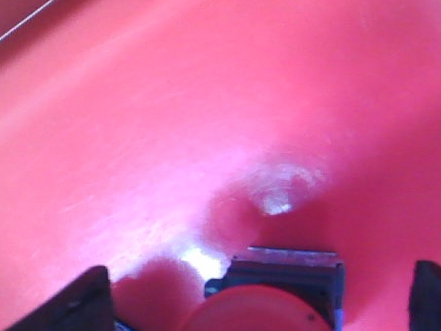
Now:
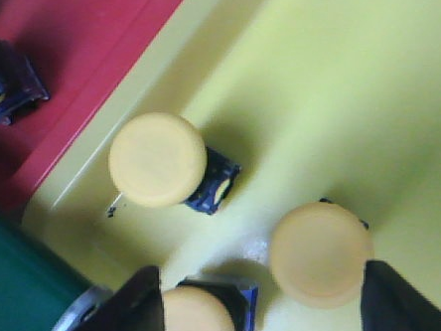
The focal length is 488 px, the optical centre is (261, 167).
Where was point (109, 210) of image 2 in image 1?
out of view
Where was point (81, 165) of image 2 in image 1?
out of view
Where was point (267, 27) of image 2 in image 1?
out of view
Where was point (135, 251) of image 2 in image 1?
out of view
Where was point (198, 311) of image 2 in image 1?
out of view
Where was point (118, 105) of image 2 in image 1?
out of view
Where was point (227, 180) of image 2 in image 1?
out of view
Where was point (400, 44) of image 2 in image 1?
out of view
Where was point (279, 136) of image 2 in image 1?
out of view
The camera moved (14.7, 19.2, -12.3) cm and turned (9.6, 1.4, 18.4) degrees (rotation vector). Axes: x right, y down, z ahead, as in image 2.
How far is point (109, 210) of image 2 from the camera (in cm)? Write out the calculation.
In image 1: out of view, so can't triangulate
Depth ≈ 26.4 cm
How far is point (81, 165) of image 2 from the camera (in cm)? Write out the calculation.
In image 1: out of view, so can't triangulate
Depth ≈ 24.1 cm
